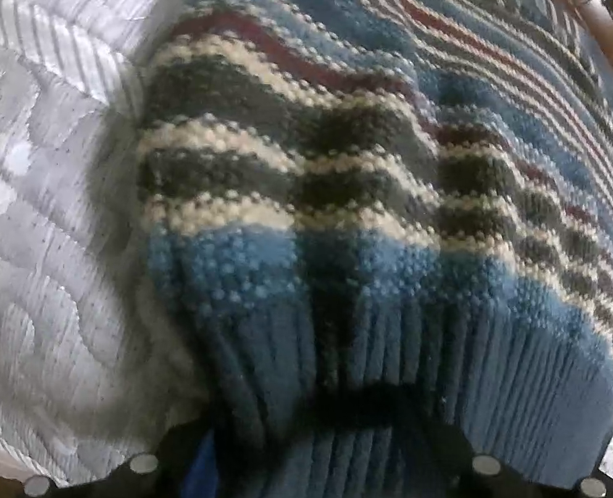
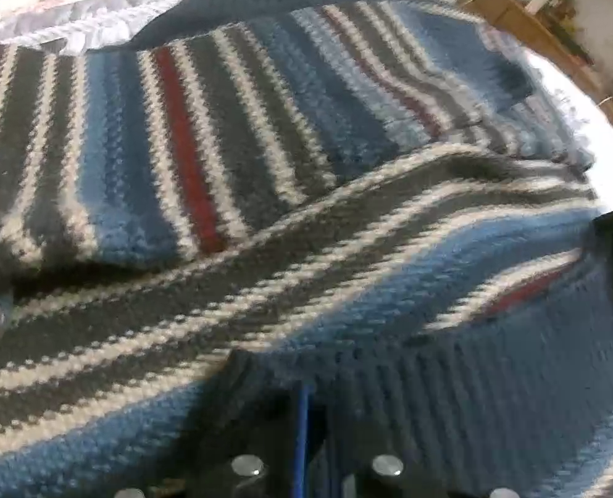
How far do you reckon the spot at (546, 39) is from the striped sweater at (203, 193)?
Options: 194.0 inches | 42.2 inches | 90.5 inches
90.5 inches
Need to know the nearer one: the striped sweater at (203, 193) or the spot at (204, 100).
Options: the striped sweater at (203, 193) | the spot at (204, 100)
the striped sweater at (203, 193)
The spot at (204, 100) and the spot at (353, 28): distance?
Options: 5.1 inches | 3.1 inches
5.1 inches
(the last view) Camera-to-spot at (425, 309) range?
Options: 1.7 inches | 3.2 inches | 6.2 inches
6.2 inches
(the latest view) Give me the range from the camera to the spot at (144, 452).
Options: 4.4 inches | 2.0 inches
4.4 inches
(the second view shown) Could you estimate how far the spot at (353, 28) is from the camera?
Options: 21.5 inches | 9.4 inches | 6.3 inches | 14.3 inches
9.4 inches
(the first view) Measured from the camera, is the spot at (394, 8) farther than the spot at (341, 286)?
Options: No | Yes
Yes
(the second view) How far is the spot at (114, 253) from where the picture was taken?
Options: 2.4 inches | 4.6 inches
4.6 inches
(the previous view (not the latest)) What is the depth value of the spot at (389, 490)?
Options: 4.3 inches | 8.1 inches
4.3 inches
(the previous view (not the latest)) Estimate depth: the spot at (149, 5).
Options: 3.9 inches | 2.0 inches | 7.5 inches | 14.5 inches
3.9 inches
